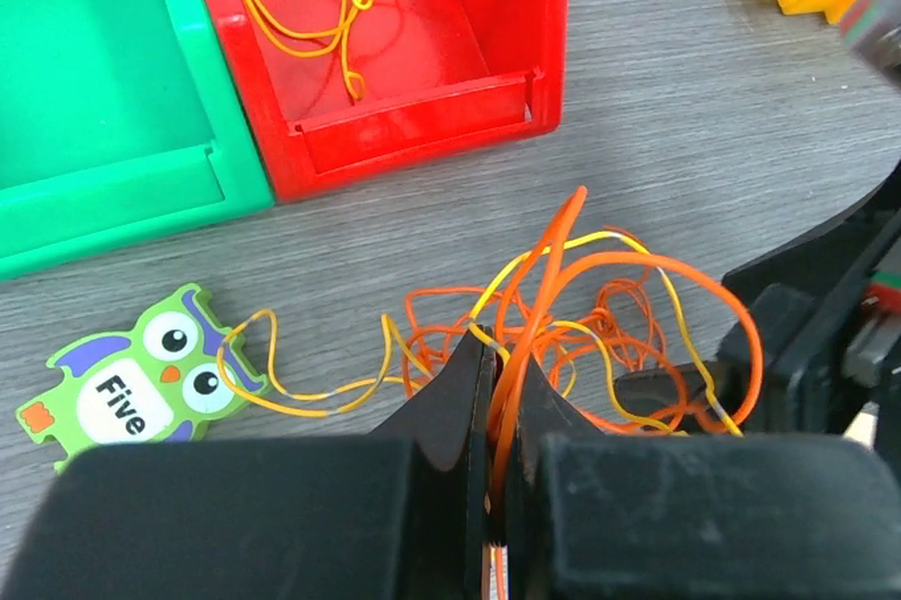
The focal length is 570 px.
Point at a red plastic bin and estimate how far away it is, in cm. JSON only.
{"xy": [459, 37], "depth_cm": 27.2}
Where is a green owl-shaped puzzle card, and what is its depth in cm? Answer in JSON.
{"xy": [142, 391], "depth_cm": 19.8}
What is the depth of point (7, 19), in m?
0.223
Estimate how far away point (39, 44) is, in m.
0.224
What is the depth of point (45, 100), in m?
0.222
